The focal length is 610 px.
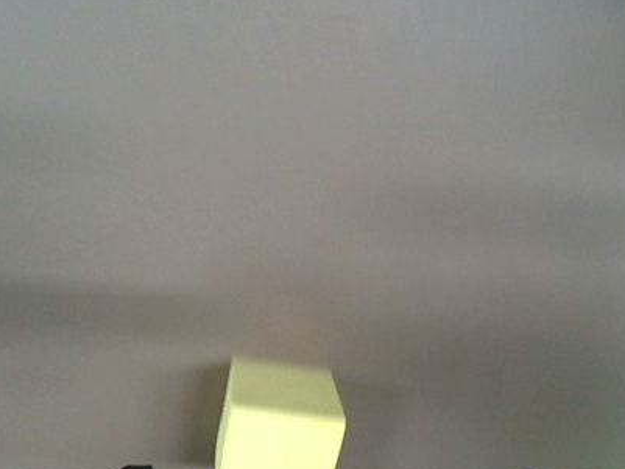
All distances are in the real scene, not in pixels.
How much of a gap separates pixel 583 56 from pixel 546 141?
4.8cm

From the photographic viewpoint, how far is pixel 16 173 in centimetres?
31.2

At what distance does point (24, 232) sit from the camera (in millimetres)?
321

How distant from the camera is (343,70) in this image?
0.310m

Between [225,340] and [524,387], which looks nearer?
[225,340]

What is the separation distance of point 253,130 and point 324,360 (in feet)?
0.466

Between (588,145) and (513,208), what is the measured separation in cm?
5.5

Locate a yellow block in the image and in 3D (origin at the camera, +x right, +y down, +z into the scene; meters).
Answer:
[276,440], at (-0.018, 0.104, 0.303)

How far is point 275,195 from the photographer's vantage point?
327 millimetres

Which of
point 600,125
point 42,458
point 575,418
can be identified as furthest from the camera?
point 575,418

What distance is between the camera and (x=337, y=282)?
34.7cm

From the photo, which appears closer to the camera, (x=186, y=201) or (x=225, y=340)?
(x=186, y=201)

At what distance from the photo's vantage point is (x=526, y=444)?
400mm

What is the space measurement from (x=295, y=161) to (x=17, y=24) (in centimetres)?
13.9

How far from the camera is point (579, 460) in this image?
0.410 m

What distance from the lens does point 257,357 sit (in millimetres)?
355

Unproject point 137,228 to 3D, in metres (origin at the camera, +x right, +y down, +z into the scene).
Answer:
(-0.090, -0.003, 0.326)

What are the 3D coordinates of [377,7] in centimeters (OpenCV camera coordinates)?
(3.3, -11.1, 30.2)
